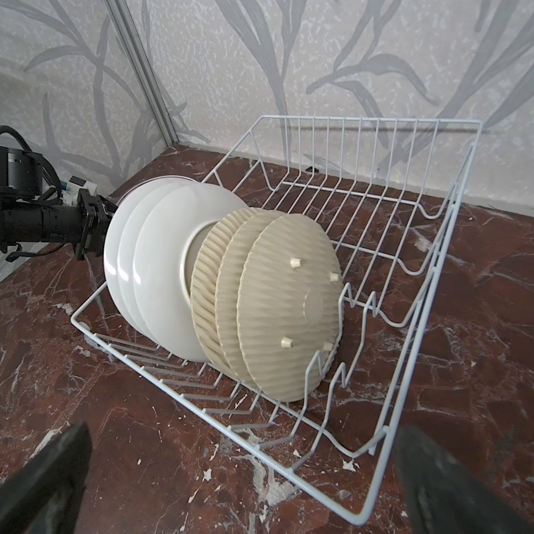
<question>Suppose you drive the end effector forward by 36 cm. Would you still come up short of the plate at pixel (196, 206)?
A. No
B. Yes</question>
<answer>A. No</answer>
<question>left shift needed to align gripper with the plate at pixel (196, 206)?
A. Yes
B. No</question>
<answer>A. Yes</answer>
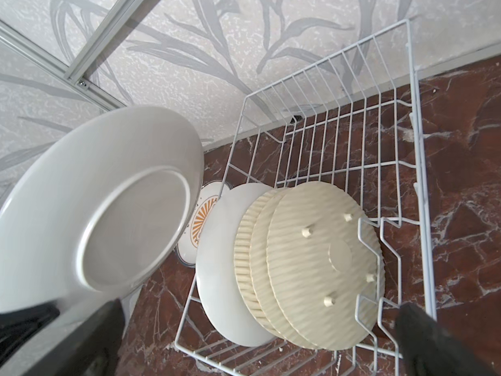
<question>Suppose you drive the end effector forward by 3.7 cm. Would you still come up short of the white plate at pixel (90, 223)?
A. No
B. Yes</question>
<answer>B. Yes</answer>
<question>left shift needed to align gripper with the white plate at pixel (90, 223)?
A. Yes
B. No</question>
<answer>A. Yes</answer>
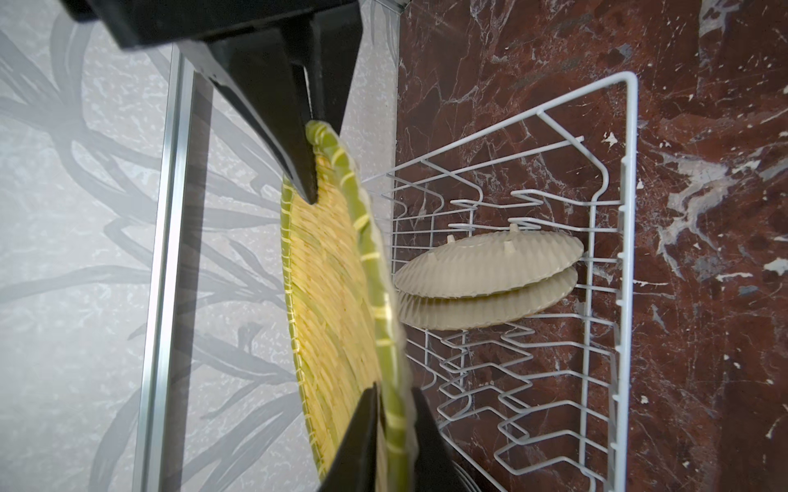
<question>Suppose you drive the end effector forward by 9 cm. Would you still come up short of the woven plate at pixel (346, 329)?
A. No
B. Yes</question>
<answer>A. No</answer>
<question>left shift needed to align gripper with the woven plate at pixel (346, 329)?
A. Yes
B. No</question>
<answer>A. Yes</answer>
